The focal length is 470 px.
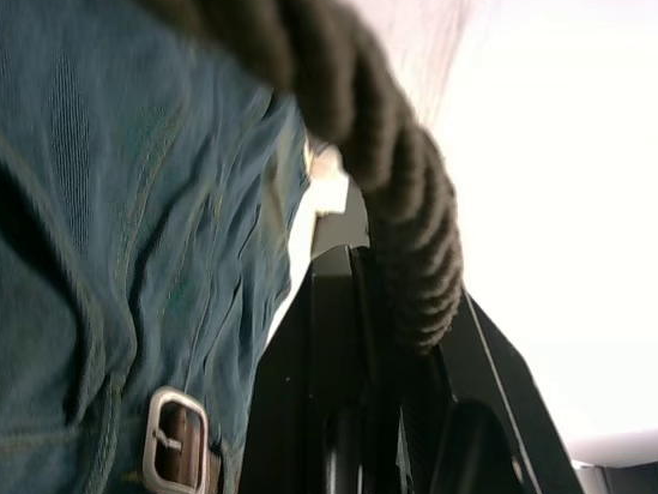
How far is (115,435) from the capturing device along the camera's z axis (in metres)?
0.159

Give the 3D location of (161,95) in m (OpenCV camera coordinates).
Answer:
(-0.062, -0.056, 0.175)

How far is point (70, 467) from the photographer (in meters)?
0.138

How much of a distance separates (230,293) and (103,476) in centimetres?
14.1

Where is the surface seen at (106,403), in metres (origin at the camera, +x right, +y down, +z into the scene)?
(-0.073, 0.051, 0.153)

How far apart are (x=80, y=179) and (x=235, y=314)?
17.2cm

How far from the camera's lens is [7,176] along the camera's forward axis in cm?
10.8

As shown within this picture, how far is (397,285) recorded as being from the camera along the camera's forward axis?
0.062m

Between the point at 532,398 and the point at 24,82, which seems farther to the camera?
the point at 24,82

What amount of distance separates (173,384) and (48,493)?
7.6 centimetres

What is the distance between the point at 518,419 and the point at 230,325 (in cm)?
24.3

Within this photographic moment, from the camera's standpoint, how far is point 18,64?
107mm

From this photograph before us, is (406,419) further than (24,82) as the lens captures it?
No

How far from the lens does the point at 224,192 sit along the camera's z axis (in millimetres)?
248

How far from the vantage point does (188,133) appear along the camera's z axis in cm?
20.1

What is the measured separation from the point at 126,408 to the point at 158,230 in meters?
0.067

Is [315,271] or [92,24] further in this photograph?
[92,24]

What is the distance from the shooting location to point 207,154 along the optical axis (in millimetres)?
220

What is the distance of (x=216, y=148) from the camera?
23.0 centimetres

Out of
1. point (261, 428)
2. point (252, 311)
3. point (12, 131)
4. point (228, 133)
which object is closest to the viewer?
point (261, 428)

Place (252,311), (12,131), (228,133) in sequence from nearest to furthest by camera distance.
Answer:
(12,131) < (228,133) < (252,311)

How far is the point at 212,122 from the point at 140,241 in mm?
77

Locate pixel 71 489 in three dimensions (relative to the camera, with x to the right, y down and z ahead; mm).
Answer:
(-78, 73, 140)
